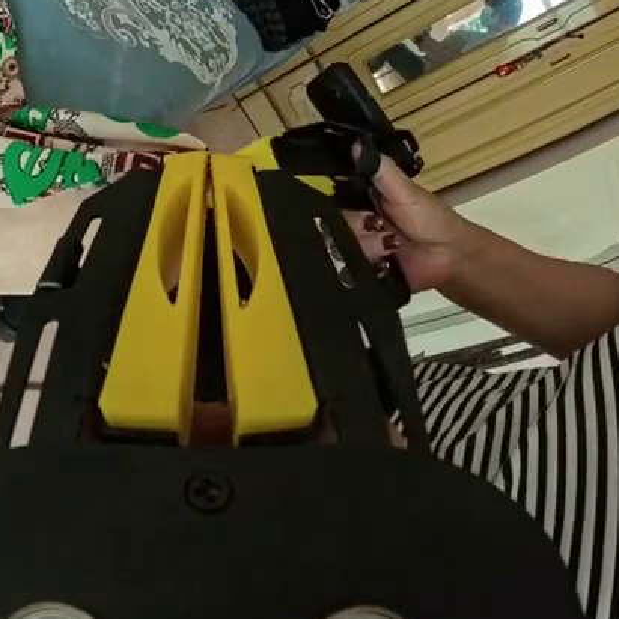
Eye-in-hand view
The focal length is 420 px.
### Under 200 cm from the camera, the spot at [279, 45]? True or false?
true

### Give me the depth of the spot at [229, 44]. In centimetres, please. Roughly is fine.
64 cm

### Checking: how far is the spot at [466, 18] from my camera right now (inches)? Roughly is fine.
51 in

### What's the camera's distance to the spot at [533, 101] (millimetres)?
1435 mm

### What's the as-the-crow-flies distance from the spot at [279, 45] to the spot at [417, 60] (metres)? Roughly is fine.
0.95 m

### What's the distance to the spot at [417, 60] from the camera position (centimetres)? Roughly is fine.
146 cm

